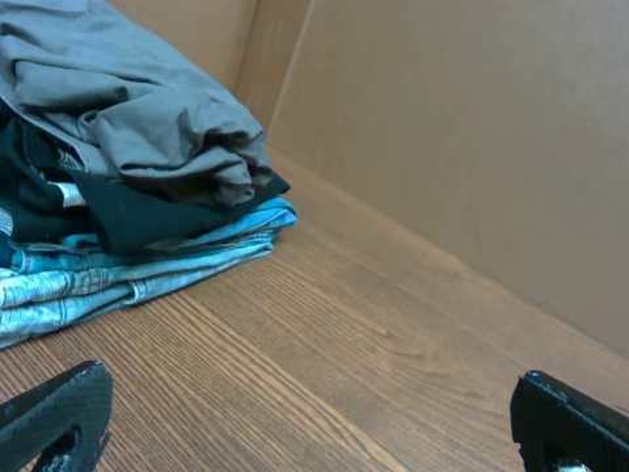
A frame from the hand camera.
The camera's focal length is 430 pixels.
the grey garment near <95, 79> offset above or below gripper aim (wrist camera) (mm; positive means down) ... -44
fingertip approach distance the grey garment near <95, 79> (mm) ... 214
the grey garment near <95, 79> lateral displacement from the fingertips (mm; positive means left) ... 140
